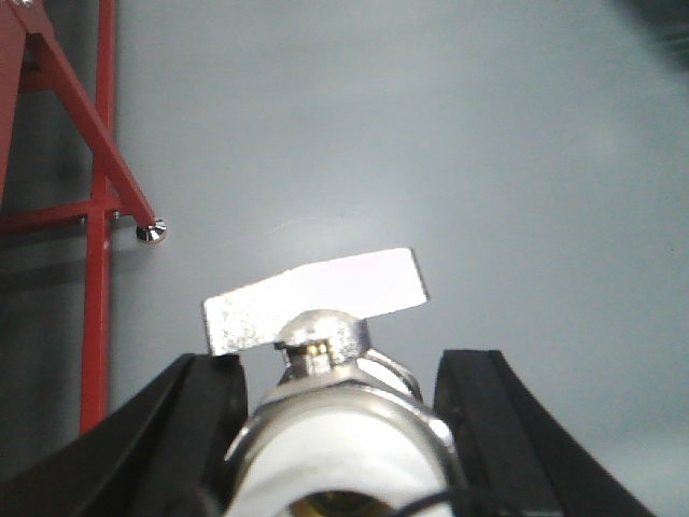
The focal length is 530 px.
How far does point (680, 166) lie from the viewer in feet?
4.780

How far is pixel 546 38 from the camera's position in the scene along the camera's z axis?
172.5 centimetres

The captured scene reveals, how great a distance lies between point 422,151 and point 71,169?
3.156 ft

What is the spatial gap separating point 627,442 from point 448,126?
35.80 inches

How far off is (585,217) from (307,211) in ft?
2.365

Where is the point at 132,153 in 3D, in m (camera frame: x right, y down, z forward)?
(-0.561, -0.229, 1.505)

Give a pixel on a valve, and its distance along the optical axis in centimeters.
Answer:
[336, 414], 11.7 centimeters

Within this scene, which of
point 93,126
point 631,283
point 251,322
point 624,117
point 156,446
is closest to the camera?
point 156,446

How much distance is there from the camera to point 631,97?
5.201 feet

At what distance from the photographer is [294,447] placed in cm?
11.1

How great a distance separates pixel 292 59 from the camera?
5.629ft

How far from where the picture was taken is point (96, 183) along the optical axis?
4.480 feet

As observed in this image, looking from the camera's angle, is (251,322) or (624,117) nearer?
(251,322)

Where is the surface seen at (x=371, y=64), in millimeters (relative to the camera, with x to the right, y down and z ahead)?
(126, -541, 1689)

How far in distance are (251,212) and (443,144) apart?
1.893ft

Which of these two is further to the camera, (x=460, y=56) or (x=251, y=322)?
(x=460, y=56)

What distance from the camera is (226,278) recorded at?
4.232 ft

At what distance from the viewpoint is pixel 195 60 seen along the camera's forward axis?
172.4 centimetres
